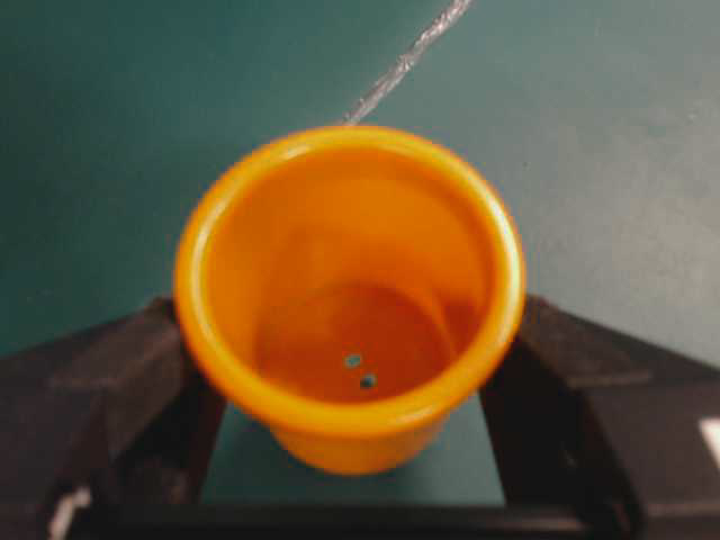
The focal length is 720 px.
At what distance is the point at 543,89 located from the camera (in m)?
0.183

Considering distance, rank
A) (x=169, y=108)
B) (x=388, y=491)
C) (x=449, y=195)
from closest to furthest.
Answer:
1. (x=449, y=195)
2. (x=388, y=491)
3. (x=169, y=108)

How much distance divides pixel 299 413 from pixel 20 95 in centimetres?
13.9

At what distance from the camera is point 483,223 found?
113 mm

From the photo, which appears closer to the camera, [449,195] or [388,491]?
[449,195]

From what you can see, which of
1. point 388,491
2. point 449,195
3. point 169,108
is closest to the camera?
point 449,195

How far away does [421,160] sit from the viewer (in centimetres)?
11.7

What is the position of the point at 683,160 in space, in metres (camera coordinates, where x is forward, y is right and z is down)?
(0.174, 0.082, -0.026)

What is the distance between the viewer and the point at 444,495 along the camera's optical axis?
0.152 m

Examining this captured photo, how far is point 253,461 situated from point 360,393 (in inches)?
1.11

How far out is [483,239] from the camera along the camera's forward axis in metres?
0.114

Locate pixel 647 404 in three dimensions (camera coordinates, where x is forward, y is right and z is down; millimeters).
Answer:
(79, 33, 15)

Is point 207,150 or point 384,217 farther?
point 207,150

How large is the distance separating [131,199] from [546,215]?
0.330 ft

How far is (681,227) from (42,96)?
0.541 ft

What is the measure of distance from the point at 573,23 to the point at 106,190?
130 millimetres

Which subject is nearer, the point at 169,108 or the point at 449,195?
the point at 449,195

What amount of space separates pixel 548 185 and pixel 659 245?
0.029 m

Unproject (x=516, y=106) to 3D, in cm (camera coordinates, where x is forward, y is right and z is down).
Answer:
(18.2, 4.3, -4.0)

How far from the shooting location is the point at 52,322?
16.5 centimetres

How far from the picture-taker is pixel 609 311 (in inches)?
6.36

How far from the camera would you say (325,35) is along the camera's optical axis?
0.628ft

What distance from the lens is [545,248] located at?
16.7cm
